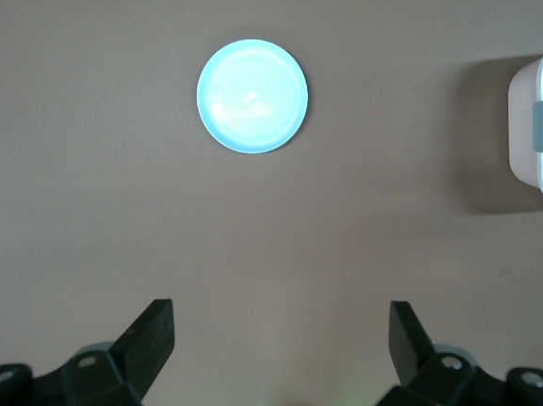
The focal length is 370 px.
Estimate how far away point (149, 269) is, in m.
0.67
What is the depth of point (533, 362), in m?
0.66
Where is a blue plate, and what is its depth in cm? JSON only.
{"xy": [251, 96], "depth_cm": 61.6}
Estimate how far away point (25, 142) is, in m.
0.65
